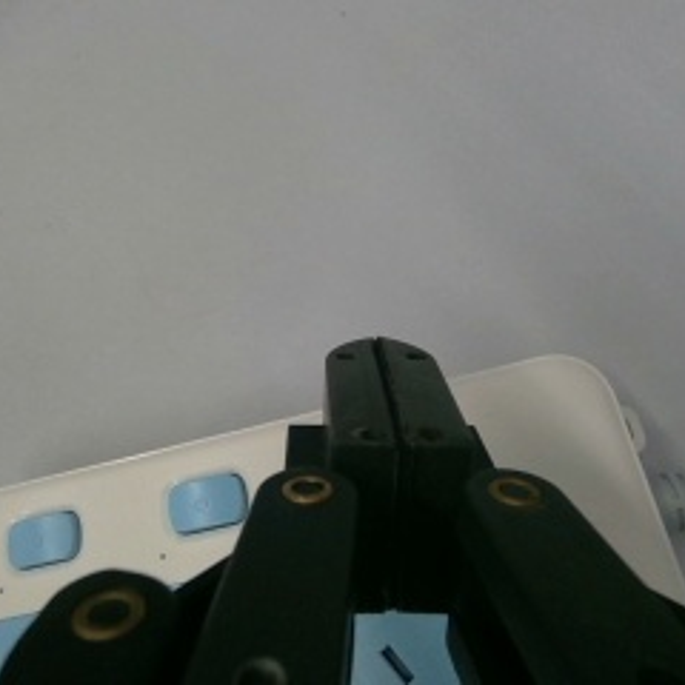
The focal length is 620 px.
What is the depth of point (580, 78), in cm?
18.3
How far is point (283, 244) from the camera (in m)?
0.190
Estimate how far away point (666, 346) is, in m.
0.154
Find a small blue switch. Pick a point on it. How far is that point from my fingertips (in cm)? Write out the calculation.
Where the fingertips would meet: pixel (359, 378), depth ≈ 11.2 cm
Small blue switch: pixel (206, 500), depth ≈ 14.1 cm
Ahead = object depth - fingertip depth = 14.1 - 11.2 = 2.9 cm
Right of the fingertips ≈ -3.2 cm
Down from the fingertips ≈ 3.0 cm
Total distance = √(ahead² + right² + down²) = √(2.9² + (-3.2)² + 3.0²) = 5.3 cm
